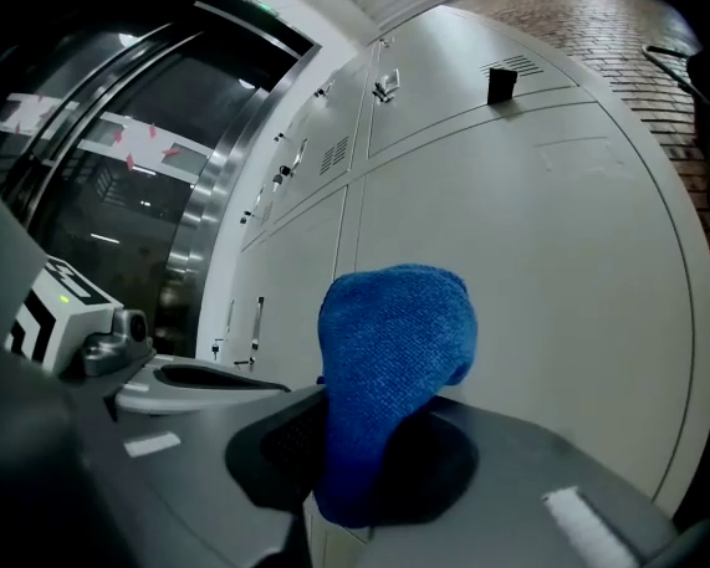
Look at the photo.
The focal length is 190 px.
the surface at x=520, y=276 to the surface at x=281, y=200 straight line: 48.0 centimeters
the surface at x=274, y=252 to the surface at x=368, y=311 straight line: 33.8 centimeters
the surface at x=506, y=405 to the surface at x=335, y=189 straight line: 30.0 centimeters
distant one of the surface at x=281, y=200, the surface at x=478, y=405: The surface at x=281, y=200
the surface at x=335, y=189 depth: 26.0 centimeters
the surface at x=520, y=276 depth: 9.1 centimeters
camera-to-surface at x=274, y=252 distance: 36.7 centimeters
